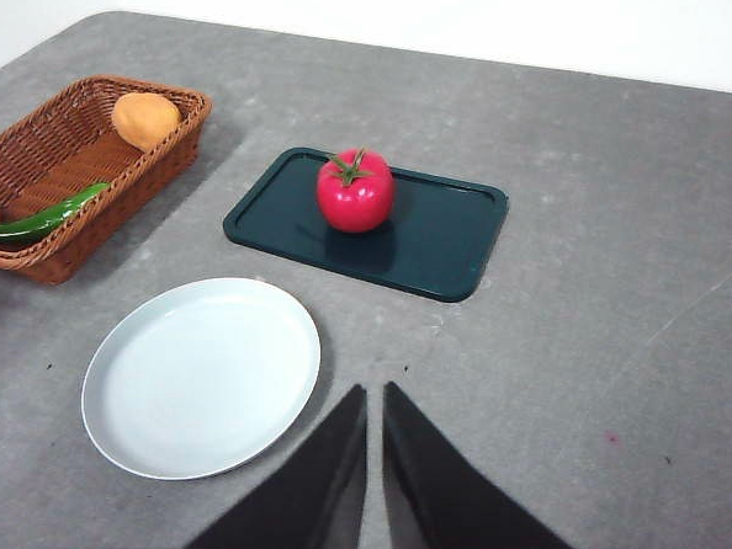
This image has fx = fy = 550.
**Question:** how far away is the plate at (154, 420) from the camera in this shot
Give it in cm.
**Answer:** About 42.9 cm from the camera.

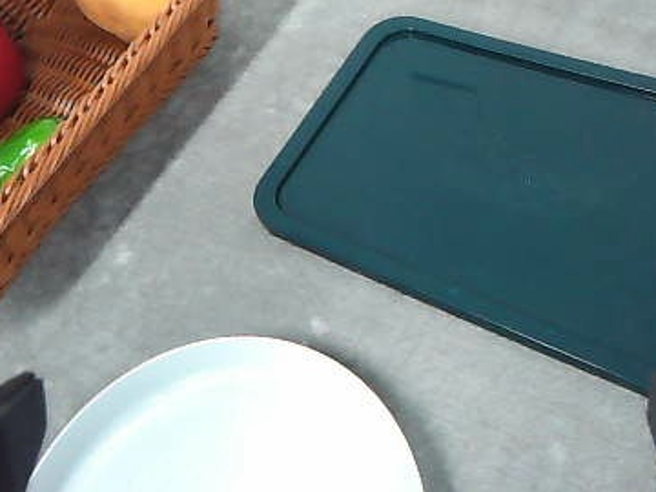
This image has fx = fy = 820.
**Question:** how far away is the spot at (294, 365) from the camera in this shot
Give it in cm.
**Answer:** About 38.1 cm from the camera.

